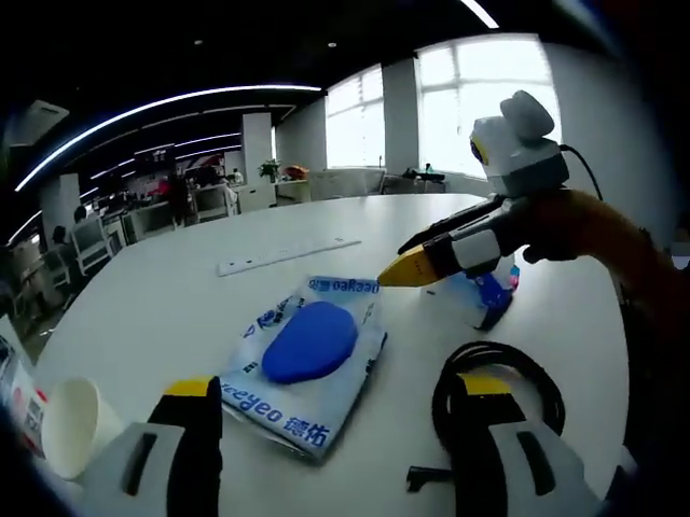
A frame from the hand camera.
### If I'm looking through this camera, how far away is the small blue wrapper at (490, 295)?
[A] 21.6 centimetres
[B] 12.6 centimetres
A

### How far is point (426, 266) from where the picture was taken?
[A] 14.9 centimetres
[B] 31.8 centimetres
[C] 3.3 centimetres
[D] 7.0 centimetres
A

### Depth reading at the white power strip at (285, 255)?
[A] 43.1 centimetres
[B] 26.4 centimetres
A

